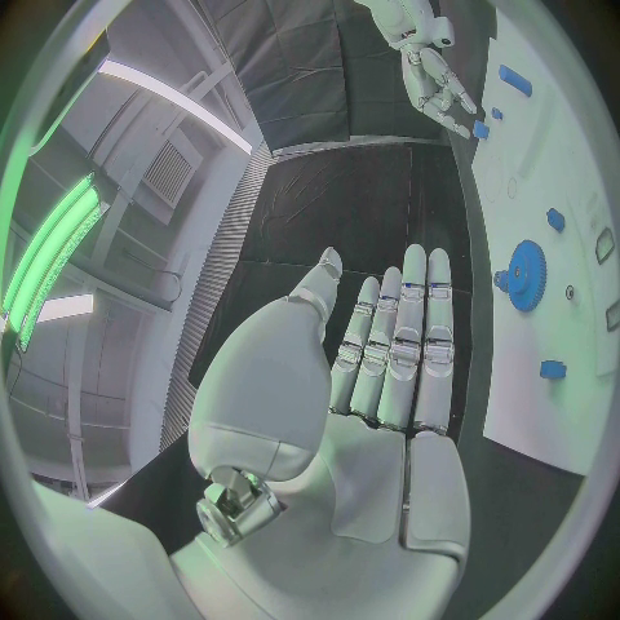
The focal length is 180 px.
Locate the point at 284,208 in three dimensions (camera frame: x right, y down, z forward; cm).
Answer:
(-17.2, -51.3, 100.3)

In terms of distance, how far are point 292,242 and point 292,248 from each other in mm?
35

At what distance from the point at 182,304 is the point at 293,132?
4.636ft

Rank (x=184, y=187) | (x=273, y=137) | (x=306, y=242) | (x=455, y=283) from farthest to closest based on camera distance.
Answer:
(x=184, y=187) > (x=273, y=137) > (x=306, y=242) > (x=455, y=283)

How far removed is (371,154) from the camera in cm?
88.5

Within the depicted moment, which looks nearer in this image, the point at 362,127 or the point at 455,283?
the point at 455,283

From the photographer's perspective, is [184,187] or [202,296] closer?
[202,296]

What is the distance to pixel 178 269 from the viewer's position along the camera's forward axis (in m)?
1.43

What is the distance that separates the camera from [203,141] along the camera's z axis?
1690 millimetres

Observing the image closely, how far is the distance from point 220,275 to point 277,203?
0.55 metres

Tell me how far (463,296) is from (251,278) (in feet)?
3.39

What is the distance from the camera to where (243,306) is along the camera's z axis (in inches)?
36.13

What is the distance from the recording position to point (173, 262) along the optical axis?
5.020 feet

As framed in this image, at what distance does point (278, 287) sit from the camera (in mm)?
861

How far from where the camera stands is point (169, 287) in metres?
1.44

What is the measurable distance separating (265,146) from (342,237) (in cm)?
135.5

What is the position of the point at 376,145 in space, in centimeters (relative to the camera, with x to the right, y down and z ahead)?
(41.3, -86.6, 89.5)

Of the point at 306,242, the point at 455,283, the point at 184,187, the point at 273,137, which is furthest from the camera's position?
the point at 184,187

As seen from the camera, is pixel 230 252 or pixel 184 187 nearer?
pixel 230 252

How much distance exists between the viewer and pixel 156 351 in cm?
125.4

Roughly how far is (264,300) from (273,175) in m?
0.85

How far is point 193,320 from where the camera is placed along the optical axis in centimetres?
111.3

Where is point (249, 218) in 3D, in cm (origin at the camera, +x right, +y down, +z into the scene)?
(-44.1, -52.7, 112.2)
